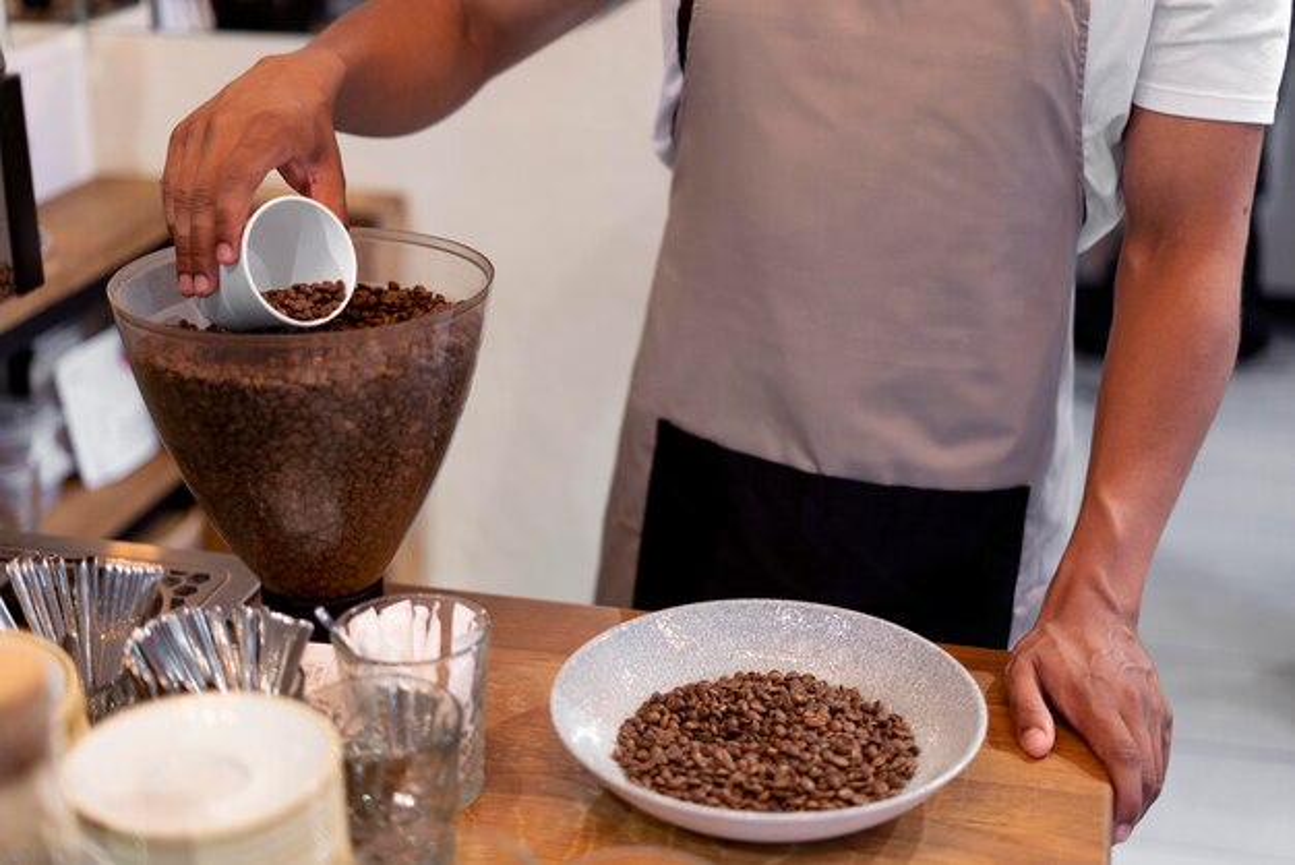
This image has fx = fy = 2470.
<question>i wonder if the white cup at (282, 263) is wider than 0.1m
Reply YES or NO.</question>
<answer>NO</answer>
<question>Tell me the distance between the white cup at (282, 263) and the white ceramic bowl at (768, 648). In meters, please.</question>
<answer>0.34</answer>
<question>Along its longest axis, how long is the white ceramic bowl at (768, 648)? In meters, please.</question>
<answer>0.23</answer>
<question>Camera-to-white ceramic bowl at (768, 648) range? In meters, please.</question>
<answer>1.35</answer>
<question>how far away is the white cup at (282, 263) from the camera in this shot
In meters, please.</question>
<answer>1.36</answer>
